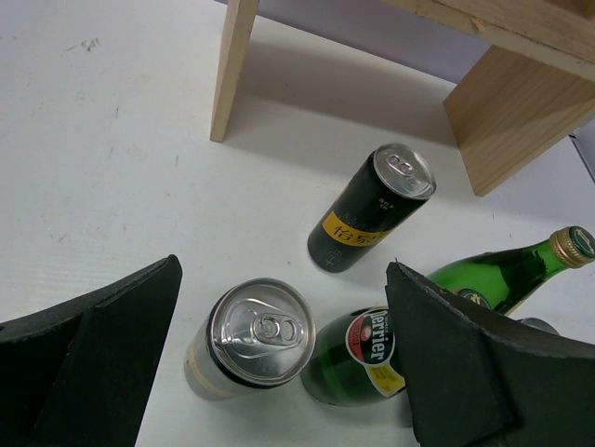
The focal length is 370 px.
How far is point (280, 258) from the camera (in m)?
0.373
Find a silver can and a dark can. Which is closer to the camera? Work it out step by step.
Silver can: pixel (253, 345), depth ≈ 17.8 cm
Dark can: pixel (393, 183), depth ≈ 26.9 cm
Depths: 17.8 < 26.9
Closer: silver can
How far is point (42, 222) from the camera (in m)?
0.312
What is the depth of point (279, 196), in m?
0.410
